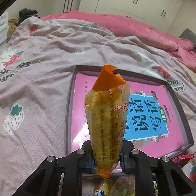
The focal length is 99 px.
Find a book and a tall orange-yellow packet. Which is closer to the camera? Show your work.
Book: at (146, 119), depth: about 21.5 cm
Tall orange-yellow packet: at (107, 122), depth: about 6.0 cm
Compare the depths: 6.0 < 21.5
Closer to the camera: tall orange-yellow packet
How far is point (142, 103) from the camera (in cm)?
23.8
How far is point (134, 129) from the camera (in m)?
0.194
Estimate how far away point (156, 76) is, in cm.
33.2
